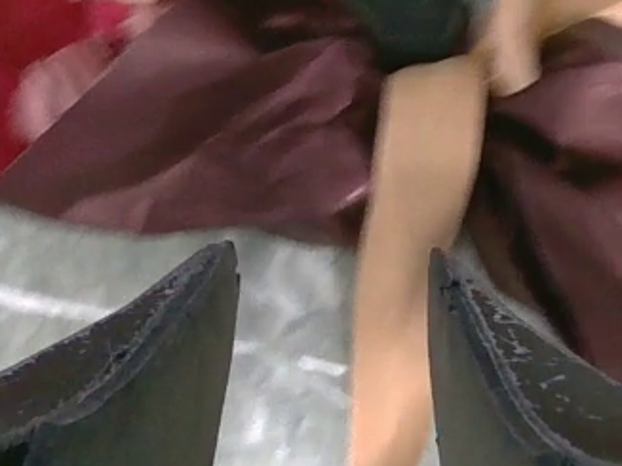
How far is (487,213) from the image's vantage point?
0.250m

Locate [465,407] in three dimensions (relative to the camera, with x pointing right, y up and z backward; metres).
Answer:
(0.016, -0.018, -0.084)

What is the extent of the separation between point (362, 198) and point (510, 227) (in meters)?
0.053

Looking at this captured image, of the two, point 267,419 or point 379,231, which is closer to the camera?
point 379,231

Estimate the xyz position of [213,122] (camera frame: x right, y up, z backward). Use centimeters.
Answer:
(-2.5, 2.9, -21.7)

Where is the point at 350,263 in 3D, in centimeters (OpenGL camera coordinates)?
(1.4, -1.0, -27.3)

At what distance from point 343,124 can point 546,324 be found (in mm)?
93

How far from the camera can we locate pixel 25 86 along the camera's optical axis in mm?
240

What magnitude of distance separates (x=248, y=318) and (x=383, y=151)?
0.282 feet

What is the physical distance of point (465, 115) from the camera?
0.218 meters

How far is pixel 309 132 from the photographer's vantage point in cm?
22.1

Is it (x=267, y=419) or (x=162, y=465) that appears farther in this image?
(x=267, y=419)

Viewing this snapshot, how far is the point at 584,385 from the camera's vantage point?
0.282 ft

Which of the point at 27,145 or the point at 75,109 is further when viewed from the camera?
the point at 27,145

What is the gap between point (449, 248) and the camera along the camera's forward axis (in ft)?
0.781

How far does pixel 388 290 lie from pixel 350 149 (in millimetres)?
45

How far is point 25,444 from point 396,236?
171mm

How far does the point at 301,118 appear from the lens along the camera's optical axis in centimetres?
22.1

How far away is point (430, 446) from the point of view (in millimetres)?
270

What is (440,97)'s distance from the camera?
0.217 meters

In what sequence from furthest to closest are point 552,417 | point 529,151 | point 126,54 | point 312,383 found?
point 312,383
point 529,151
point 126,54
point 552,417

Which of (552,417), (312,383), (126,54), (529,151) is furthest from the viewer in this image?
(312,383)

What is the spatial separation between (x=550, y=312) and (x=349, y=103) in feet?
0.304
